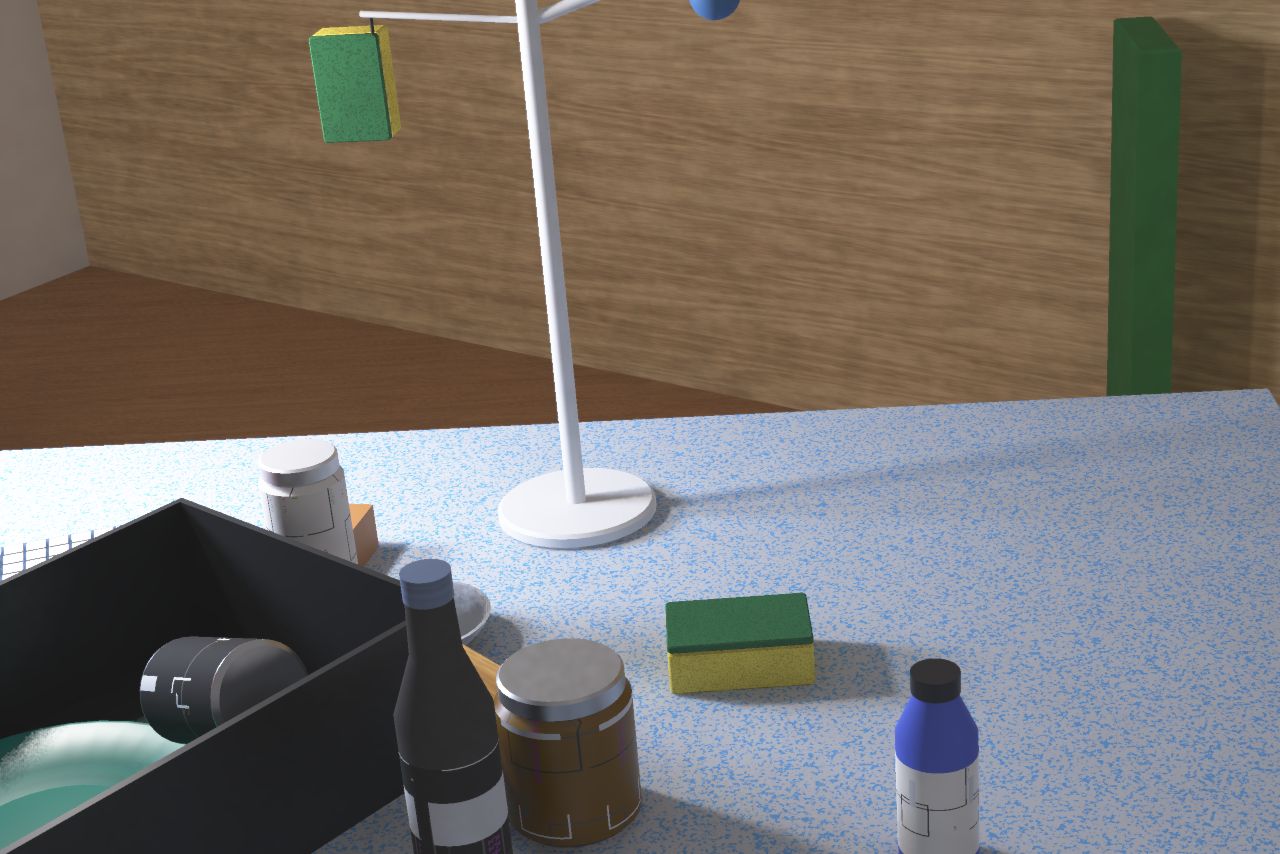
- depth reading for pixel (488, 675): 1.42 meters
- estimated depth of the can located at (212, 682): 1.27 meters
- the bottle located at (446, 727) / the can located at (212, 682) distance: 0.21 meters
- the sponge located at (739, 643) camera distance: 1.41 meters
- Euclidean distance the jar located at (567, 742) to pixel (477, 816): 0.08 meters
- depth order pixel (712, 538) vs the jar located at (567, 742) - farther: pixel (712, 538)
